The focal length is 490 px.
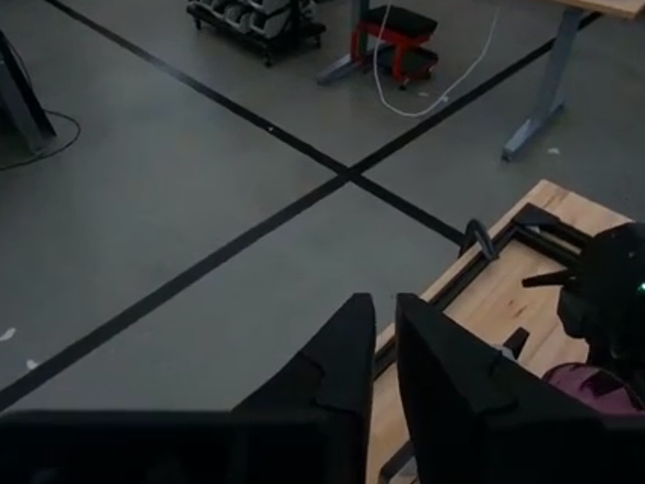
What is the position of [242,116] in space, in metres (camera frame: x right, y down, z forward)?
(-0.461, -0.725, 2.846)

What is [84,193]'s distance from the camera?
235.0 centimetres

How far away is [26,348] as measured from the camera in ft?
5.732

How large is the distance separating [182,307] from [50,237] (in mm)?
744

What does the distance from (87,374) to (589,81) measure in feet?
10.642

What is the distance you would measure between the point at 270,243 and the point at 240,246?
0.127 m

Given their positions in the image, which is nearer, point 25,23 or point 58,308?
point 58,308

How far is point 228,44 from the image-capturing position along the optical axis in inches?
139.97

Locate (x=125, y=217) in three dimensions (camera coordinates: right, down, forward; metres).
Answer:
(-0.875, -0.108, 2.224)

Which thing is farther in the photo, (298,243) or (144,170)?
(144,170)

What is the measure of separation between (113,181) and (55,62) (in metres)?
1.506

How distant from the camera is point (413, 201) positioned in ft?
7.453

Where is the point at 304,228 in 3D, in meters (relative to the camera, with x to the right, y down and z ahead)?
(-0.077, -0.060, 2.154)

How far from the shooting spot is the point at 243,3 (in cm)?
326.8

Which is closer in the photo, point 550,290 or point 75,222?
point 550,290

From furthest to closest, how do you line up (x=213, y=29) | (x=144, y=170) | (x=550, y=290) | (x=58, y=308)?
(x=213, y=29)
(x=144, y=170)
(x=58, y=308)
(x=550, y=290)

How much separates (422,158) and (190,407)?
5.357ft

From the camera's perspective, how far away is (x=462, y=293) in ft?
2.344

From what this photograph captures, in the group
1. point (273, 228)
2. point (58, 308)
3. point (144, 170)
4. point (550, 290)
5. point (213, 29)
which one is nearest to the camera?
point (550, 290)

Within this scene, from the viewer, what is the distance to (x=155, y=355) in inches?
67.47

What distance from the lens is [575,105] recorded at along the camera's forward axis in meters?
2.864

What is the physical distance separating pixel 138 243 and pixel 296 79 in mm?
1616

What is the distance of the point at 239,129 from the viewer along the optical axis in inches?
107.93
